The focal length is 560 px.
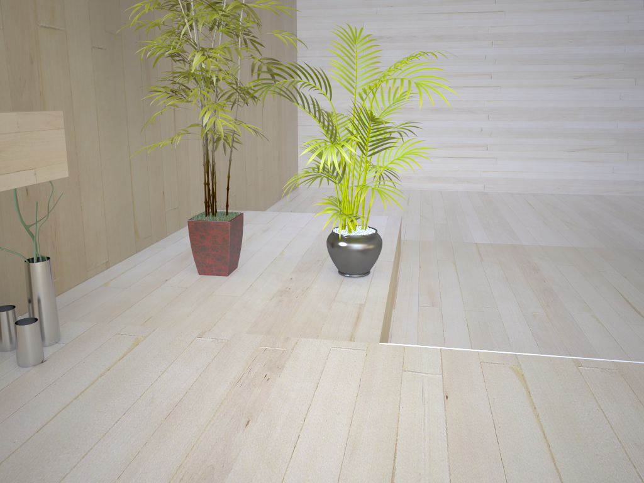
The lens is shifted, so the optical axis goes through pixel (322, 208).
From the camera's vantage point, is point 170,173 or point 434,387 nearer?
point 434,387

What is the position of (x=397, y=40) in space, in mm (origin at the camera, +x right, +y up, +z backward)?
(854, 1903, -6325)

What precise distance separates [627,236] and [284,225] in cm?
275

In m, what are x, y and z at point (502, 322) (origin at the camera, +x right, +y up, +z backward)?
(0.88, -0.56, -2.71)

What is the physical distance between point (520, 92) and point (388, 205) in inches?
81.0

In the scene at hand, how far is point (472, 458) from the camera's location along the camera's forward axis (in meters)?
1.27

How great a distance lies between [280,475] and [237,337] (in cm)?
74

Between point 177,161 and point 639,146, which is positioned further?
point 639,146

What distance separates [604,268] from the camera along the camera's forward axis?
356 centimetres

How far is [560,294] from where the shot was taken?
122 inches

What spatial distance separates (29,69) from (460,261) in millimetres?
2736

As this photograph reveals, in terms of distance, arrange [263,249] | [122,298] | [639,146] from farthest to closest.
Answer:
[639,146] → [263,249] → [122,298]

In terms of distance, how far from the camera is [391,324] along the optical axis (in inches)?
106

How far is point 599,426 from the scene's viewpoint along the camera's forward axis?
1.39 m

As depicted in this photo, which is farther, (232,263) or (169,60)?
(169,60)

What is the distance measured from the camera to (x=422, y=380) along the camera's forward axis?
162 centimetres

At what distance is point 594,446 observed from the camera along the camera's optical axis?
1.31 metres

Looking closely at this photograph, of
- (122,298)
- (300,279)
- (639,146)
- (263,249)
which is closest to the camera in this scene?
(122,298)

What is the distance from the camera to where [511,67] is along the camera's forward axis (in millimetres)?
6168

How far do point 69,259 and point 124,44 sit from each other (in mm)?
1112

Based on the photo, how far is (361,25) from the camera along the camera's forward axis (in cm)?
636

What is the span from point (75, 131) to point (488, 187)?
5.05m

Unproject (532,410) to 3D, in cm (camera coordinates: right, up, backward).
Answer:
(55, -53, -146)
